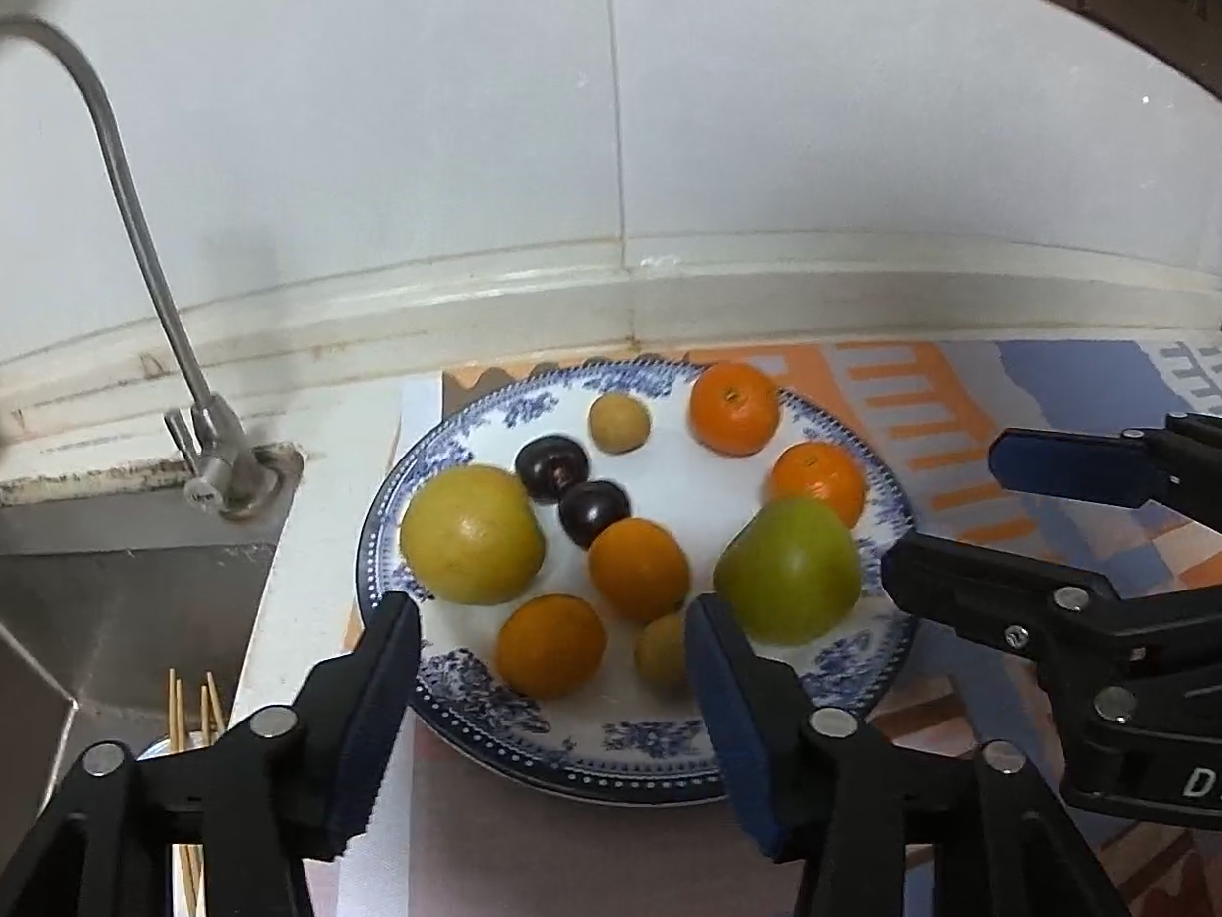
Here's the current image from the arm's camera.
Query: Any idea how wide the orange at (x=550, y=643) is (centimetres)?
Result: 4 cm
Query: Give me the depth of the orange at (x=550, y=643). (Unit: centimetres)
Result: 17 cm
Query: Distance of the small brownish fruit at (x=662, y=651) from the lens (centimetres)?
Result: 18 cm
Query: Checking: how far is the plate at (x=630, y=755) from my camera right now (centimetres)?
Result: 16 cm
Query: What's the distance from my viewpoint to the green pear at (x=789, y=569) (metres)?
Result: 0.16 m
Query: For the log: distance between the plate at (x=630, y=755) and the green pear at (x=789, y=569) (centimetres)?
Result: 7 cm
